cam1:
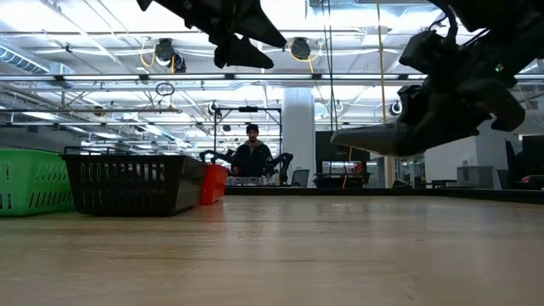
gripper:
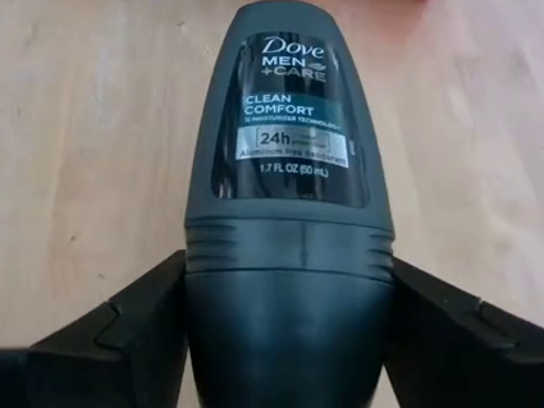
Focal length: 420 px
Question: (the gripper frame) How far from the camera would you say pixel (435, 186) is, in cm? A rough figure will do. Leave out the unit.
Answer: 25

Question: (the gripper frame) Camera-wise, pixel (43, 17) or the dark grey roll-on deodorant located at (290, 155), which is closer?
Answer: dark grey roll-on deodorant located at (290, 155)

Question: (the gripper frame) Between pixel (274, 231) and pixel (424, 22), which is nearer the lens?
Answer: pixel (274, 231)

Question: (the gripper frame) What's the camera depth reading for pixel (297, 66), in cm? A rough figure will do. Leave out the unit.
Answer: 9

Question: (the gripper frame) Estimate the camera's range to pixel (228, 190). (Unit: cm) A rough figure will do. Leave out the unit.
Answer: 8

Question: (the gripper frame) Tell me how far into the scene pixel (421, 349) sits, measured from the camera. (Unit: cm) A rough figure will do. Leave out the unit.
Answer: 8

